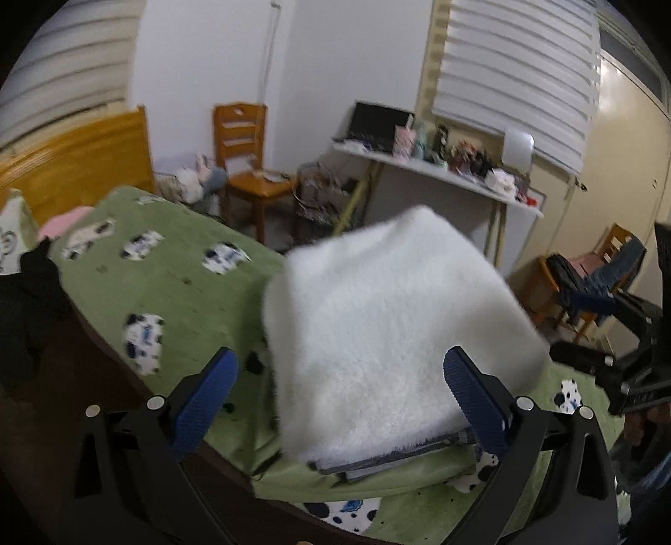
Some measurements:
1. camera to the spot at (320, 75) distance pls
Around 125.0 cm.
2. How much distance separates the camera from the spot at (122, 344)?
Around 31.0 cm.
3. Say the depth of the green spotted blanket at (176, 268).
Around 41.9 cm.
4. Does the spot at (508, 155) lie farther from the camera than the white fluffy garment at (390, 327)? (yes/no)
Yes.
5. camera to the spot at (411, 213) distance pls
Around 34.7 cm.
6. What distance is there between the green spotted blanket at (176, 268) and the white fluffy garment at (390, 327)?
Around 41.4 cm.
